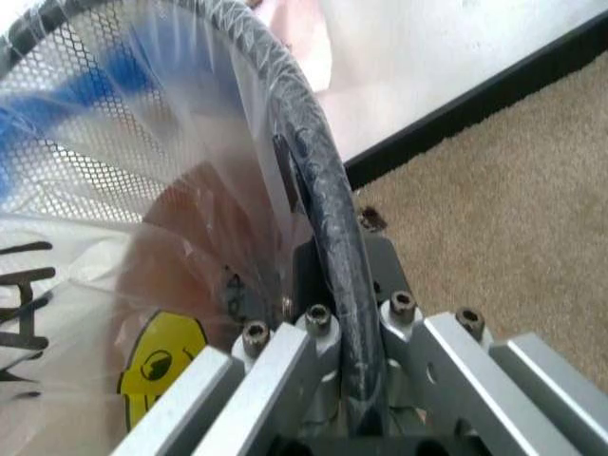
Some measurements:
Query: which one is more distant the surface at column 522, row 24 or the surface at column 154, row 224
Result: The surface at column 522, row 24
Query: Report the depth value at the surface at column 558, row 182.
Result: 39.4 cm
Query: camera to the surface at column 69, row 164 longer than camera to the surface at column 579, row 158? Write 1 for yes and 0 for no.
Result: 0
